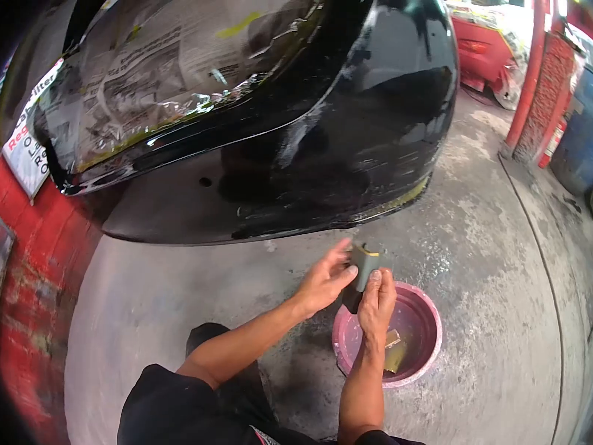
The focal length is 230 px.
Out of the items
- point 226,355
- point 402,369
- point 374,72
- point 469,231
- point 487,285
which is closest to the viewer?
point 374,72

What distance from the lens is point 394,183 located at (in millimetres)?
407

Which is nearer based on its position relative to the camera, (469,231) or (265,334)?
(265,334)

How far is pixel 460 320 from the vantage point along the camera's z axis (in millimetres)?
590

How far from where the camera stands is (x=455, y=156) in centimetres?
107.9

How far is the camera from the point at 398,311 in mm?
569

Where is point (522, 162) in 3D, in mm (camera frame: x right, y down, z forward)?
(1443, -414, 876)

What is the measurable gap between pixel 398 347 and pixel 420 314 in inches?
4.27

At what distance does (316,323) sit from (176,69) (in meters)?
0.804

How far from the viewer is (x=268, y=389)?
0.616 metres

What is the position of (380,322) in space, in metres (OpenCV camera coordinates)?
(0.134, 0.162, 0.326)

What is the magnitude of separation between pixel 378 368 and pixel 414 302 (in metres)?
0.278

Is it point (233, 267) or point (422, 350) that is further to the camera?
point (233, 267)

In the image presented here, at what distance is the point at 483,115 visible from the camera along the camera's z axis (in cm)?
136.4

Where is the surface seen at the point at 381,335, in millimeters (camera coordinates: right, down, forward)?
(140, 191, 329)

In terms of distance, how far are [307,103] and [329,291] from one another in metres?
0.272

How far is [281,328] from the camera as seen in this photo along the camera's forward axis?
32.4 centimetres

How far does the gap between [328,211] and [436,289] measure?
56.5 cm

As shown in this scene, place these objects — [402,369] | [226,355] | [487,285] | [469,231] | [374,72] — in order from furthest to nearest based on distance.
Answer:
[469,231], [487,285], [402,369], [226,355], [374,72]

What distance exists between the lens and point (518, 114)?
0.763m

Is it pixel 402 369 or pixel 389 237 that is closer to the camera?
pixel 402 369

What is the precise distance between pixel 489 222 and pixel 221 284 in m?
1.254

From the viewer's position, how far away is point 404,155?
349 mm
